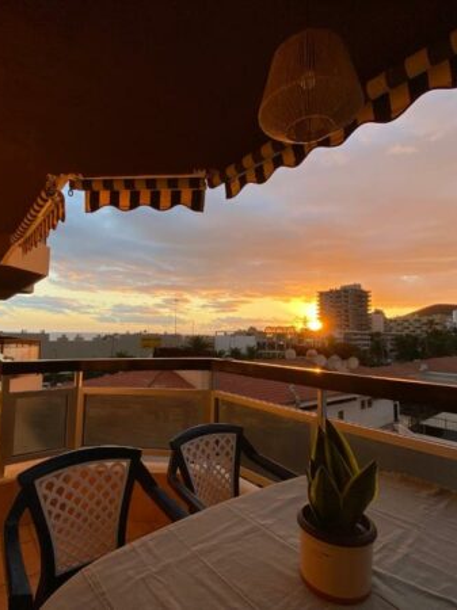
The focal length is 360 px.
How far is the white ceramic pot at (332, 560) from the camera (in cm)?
81.0
